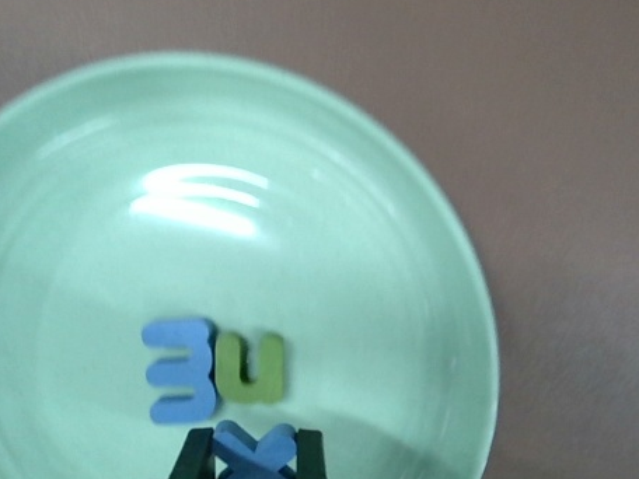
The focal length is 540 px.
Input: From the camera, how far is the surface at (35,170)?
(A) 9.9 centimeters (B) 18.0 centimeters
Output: B
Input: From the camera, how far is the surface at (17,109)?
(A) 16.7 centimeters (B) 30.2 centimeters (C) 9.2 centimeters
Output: A
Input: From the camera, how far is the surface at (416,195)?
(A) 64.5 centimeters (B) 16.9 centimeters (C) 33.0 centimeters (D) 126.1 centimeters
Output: B
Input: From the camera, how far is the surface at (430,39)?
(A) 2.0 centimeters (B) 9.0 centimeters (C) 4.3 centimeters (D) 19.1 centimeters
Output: D
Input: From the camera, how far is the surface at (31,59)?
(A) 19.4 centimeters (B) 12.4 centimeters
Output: A
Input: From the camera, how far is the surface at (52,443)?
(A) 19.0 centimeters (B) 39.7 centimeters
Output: A
